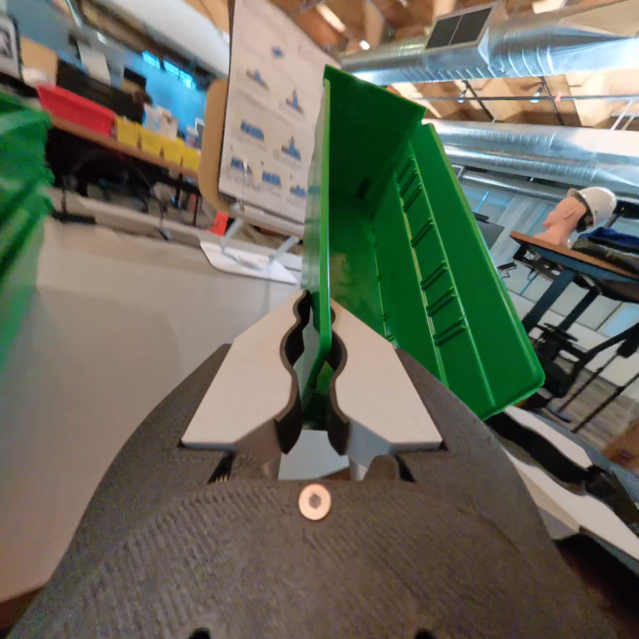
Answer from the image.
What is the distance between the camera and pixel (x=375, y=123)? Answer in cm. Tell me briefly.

Looks like 27.4 centimeters.

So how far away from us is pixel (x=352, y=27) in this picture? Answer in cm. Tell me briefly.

About 381.9 centimeters.

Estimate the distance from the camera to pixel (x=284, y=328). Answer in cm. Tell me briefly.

Depth: 10.3 centimeters.

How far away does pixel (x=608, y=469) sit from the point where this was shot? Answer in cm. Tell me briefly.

About 17.2 centimeters from the camera.

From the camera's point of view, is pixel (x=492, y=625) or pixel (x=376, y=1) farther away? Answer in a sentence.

The farther one is pixel (x=376, y=1).

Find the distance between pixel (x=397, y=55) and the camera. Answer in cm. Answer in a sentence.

Its depth is about 323.7 centimeters.

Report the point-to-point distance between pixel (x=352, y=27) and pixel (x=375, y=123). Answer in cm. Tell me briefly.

Estimated: 533.4 centimeters.

